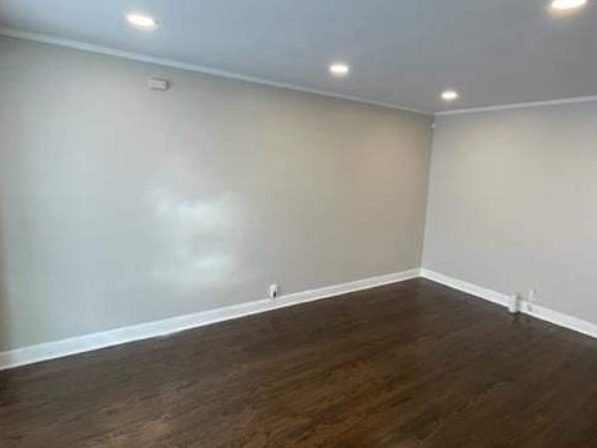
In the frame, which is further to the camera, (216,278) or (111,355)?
(216,278)

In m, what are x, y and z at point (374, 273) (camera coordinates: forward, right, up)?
(5.12, 1.09, -0.71)

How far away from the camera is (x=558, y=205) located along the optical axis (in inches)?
152

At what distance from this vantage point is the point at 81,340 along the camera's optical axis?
132 inches

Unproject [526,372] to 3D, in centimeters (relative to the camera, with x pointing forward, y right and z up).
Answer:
(300, 198, -129)

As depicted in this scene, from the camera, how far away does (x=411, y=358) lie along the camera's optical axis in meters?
3.22

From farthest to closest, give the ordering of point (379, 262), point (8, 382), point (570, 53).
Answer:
point (379, 262) > point (8, 382) > point (570, 53)

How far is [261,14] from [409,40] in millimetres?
963

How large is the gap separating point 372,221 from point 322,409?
2.84 m

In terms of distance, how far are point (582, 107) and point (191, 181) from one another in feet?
13.5

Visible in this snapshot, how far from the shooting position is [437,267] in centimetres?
537

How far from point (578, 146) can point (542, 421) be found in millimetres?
2867

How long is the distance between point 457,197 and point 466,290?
1306mm

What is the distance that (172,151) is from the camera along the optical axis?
3.47m

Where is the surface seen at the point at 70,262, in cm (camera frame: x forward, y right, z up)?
(323, -186, -32)

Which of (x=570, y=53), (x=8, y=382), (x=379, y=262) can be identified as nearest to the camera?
(x=570, y=53)

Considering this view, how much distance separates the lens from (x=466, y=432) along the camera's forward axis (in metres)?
2.31

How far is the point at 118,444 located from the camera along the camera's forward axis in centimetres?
229

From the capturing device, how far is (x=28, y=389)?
283cm

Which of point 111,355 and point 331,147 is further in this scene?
point 331,147

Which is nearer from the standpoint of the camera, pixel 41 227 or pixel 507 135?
pixel 41 227

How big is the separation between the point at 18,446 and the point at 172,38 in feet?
9.00

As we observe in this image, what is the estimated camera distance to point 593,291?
361 cm
